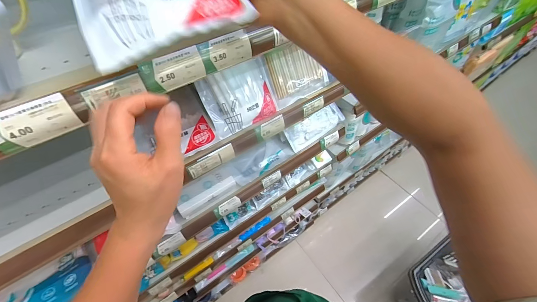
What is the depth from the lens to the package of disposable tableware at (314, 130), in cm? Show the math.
Opposite edges: (288, 143), (342, 112)
Actual size across the view ≈ 18.2 cm
Size in the image = sqrt((342 - 288)^2 + (143 - 112)^2) = 62 px
Focal length ≈ 240 px
Depth = focal length * actual size / size in the image = 240 * 18.2 / 62 = 70.5 cm
